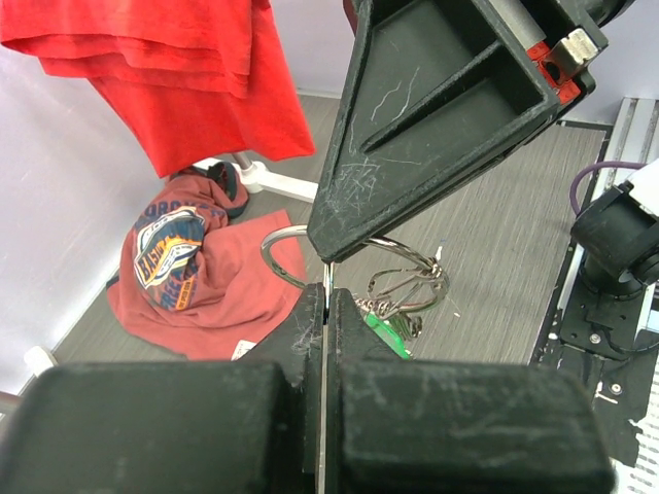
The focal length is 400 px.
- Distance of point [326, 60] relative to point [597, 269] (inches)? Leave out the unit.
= 25.4
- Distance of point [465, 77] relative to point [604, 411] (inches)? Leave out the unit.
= 17.5
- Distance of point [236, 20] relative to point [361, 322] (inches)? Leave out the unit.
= 17.5
